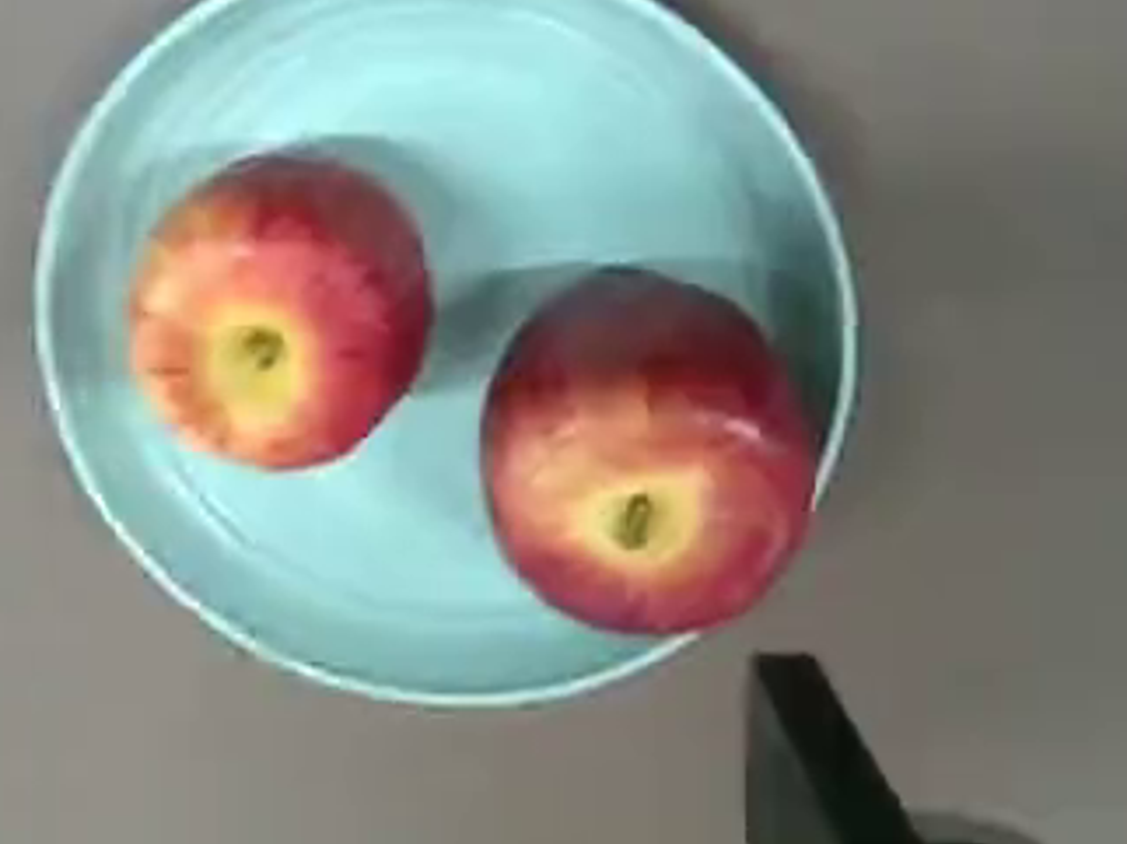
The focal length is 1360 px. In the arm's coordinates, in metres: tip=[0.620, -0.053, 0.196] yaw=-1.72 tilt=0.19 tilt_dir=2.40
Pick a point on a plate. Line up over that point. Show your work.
Plate: pixel (442, 607)
Going straight down, the gripper lands at: (489, 224)
Error right in the picture ≈ -0.011 m
Error up in the picture ≈ -0.106 m
Picture right, in the arm's axes = (cos(yaw), sin(yaw)) = (cos(-1.72), sin(-1.72)) = (-0.149, -0.989)
Picture up, in the arm's axes = (-sin(yaw), cos(yaw)) = (0.989, -0.149)
Move = error right · picture right + error up · picture up = -0.011 · (-0.149, -0.989) + (-0.106) · (0.989, -0.149) = (-0.103, 0.027) m
Goal = tip + move = (0.620, -0.053) + (-0.103, 0.027) = (0.517, -0.026) m
Length of the move = √((-0.103)² + 0.027²) = 0.106 m
Lined up before moving (within 0.02 m)? 0.106 ≥ 0.02, so no
